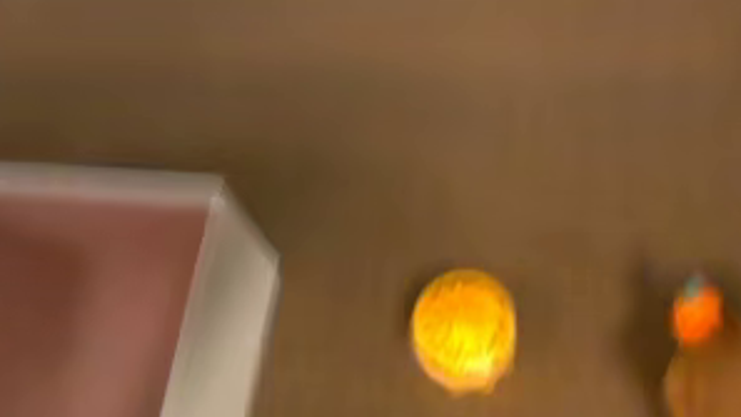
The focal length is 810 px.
How wide do my fingers need to spread to hold the yellow toy at (462,320)?

0.051 m.

What's the camera depth reading for the yellow toy at (462,320)?

0.407 m.

